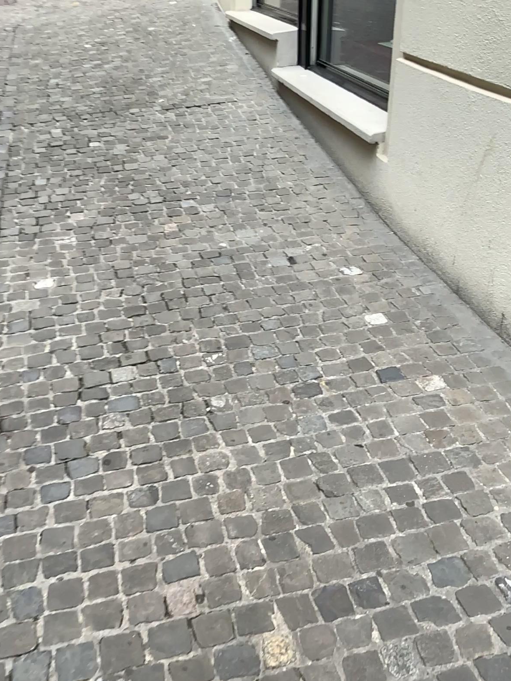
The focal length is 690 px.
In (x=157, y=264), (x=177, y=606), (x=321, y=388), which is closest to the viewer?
(x=177, y=606)

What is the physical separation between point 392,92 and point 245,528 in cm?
253

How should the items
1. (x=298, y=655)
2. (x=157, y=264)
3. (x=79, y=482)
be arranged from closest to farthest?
(x=298, y=655)
(x=79, y=482)
(x=157, y=264)

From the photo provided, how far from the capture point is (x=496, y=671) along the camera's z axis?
1.60m

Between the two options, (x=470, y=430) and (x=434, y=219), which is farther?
(x=434, y=219)

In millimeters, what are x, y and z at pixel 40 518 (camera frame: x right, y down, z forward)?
(-639, 531, 2064)

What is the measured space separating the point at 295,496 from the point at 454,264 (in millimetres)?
1560

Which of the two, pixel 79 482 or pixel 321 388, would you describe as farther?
pixel 321 388

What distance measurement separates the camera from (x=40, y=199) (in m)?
4.30

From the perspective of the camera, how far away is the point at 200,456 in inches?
89.9

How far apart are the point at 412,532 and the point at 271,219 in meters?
2.42

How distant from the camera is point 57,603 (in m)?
1.80

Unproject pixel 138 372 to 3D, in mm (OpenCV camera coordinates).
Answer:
(-460, 125, 2723)

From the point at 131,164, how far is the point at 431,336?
9.01 feet

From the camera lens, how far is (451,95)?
3.06 metres

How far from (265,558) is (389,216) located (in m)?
2.50

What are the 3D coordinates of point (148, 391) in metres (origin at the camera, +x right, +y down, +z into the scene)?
(-0.40, 0.19, 2.61)

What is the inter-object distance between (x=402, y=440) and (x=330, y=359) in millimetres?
547

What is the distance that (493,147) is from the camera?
9.01ft

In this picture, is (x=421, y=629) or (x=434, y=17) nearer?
(x=421, y=629)

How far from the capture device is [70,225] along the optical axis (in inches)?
157

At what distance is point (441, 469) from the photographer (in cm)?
219

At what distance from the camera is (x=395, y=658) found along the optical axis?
64.5 inches
